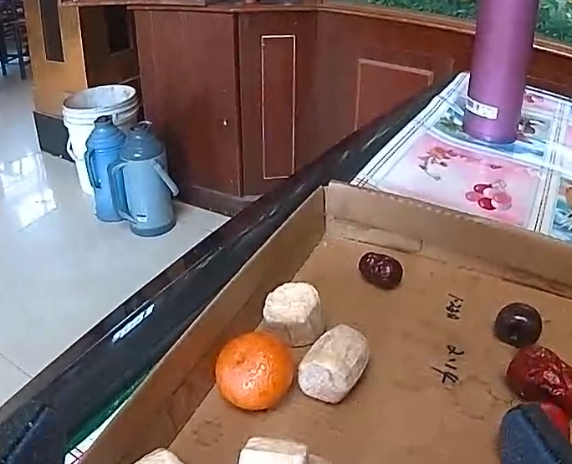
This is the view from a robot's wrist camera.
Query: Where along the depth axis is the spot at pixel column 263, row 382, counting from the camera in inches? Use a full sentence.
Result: From the lens, the spot at pixel column 263, row 382 is about 8.5 in away.
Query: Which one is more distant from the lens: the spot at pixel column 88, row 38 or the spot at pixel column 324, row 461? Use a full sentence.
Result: Of the spot at pixel column 88, row 38 and the spot at pixel column 324, row 461, the one with the larger depth is the spot at pixel column 88, row 38.
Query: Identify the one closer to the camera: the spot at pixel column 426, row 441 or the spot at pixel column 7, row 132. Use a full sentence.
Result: Of the spot at pixel column 426, row 441 and the spot at pixel column 7, row 132, nearest the camera position is the spot at pixel column 426, row 441.
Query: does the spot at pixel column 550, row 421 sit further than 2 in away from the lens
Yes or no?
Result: yes
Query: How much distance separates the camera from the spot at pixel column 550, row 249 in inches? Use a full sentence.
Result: The camera sees the spot at pixel column 550, row 249 at a depth of 11.6 in.
